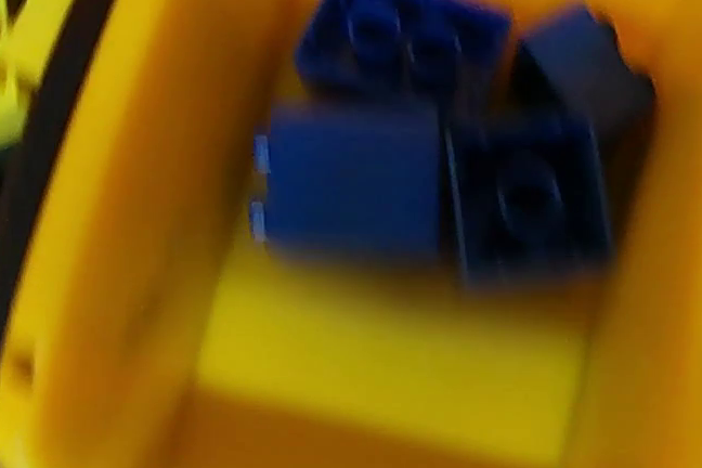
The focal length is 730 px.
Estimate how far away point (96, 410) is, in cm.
13.4
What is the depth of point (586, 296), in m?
0.179
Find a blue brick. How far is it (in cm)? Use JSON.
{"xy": [386, 36], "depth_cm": 17.9}
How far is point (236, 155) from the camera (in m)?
0.183
